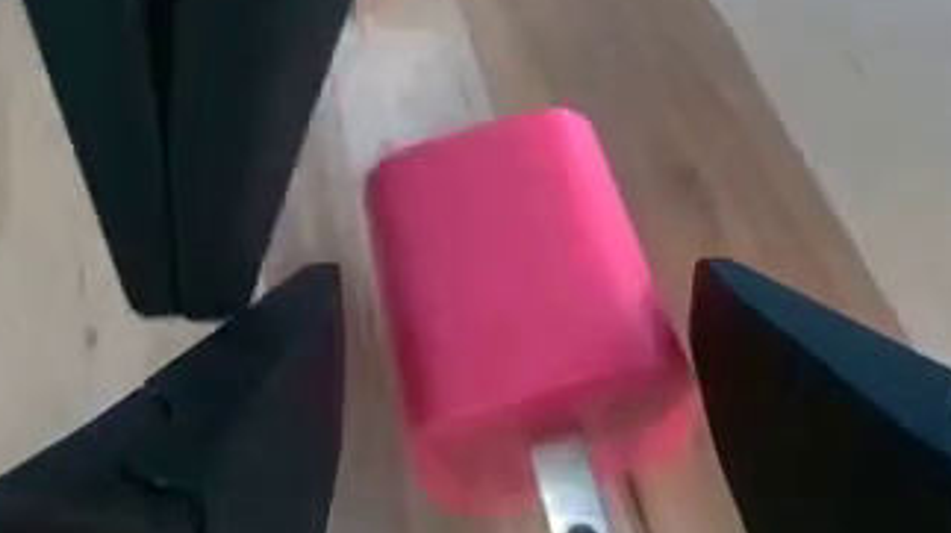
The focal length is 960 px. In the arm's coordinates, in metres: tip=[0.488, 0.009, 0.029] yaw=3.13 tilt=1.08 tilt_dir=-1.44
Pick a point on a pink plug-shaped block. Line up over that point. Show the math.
Pink plug-shaped block: at (513, 295)
Spot straight below the gripper: (538, 294)
Gap right in the image ≈ -0.003 m
Gap up in the image ≈ -0.002 m
Image right, in the arm's axes = (cos(yaw), sin(yaw)) = (cos(3.13), sin(3.13)) = (-1.000, 0.012)
Image up, in the arm's axes = (-sin(yaw), cos(yaw)) = (-0.012, -1.000)
Move = gap right × image right + gap up × image up = -0.003 × (-1.000, 0.012) + (-0.002) × (-0.012, -1.000) = (0.003, 0.002) m
Target = tip + move = (0.488, 0.009) + (0.003, 0.002) = (0.491, 0.011) m
Length of the move = √(0.003² + 0.002²) = 0.004 m
Lined up to begin with (within 0.02 m)? 0.004 < 0.02, so yes
